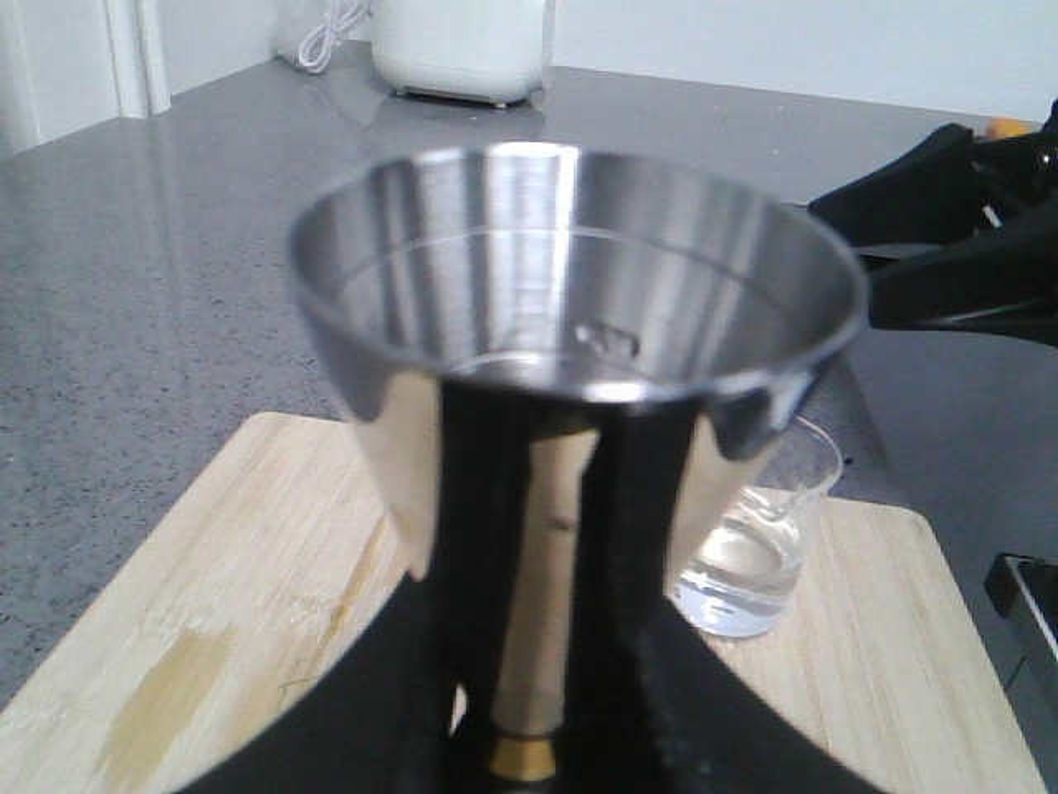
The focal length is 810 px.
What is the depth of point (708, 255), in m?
0.111
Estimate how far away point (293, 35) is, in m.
1.075
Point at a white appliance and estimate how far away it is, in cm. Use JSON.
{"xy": [480, 50], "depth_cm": 93.1}
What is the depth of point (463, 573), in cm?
7.4
